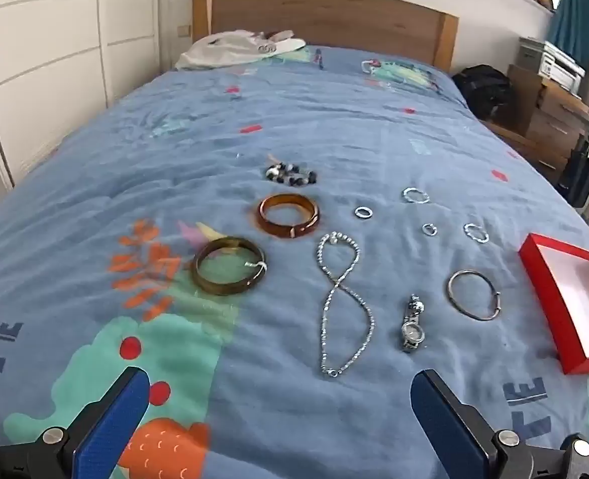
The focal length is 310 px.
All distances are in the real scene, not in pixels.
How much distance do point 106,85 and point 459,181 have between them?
152.0 centimetres

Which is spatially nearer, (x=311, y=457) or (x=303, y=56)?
(x=311, y=457)

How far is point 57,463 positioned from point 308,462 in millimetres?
176

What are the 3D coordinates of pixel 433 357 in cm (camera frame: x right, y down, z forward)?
(12.5, 10.1, 24.1)

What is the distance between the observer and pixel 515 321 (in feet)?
0.891

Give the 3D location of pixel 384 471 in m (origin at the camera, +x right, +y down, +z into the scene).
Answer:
(0.067, 0.159, 0.166)

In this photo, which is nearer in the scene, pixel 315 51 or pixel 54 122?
pixel 54 122

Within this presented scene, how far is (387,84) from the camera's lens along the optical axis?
1.160m

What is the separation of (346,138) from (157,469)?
1.929 feet

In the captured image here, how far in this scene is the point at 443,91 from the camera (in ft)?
4.067

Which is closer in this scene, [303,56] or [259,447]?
[259,447]

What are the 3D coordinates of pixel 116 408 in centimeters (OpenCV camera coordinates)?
(-5.3, 4.9, 7.1)

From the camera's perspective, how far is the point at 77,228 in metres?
0.341

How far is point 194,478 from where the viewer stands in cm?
14.8

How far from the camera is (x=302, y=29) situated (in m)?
1.500

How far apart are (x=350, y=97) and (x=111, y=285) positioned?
33.65 inches

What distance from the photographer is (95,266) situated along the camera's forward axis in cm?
29.6

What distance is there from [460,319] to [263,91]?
2.693 feet

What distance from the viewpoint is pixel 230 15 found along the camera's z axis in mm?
1463

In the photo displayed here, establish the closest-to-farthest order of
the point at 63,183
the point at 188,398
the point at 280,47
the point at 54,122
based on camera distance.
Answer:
the point at 188,398
the point at 63,183
the point at 54,122
the point at 280,47

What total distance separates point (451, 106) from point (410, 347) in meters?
1.210

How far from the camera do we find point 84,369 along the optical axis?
0.207 metres

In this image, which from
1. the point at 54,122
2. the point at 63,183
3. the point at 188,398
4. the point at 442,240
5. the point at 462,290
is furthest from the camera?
the point at 54,122
